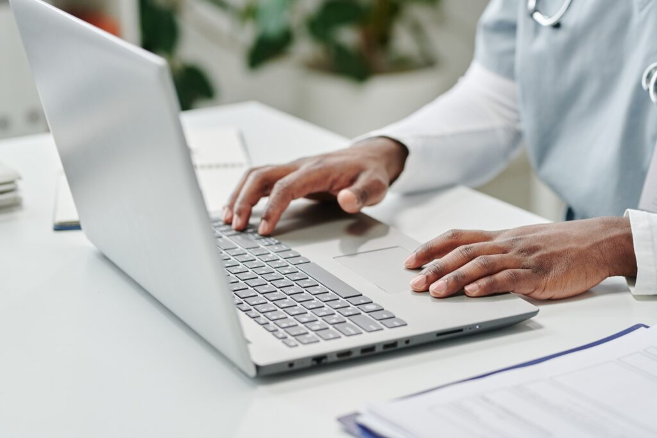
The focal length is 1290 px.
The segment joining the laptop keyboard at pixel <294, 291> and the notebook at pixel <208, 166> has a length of 0.42 m.
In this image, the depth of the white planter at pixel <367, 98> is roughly 2.88 m.
